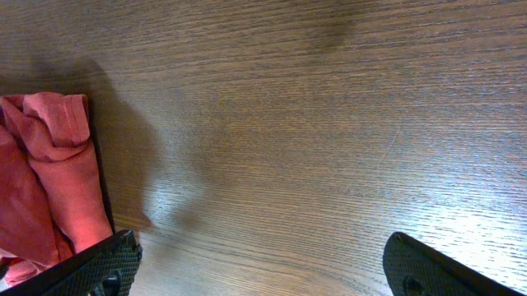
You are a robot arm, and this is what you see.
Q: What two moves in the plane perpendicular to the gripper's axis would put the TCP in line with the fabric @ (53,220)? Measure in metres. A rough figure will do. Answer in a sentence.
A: The sideways and vertical offset from the gripper's axis to the fabric @ (53,220) is 0.21 metres to the left and 0.11 metres down.
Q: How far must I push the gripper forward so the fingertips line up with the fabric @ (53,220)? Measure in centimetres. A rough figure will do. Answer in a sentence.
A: The forward offset of the fabric @ (53,220) from the gripper's fingertips along the gripper's pointing direction is 14 centimetres.
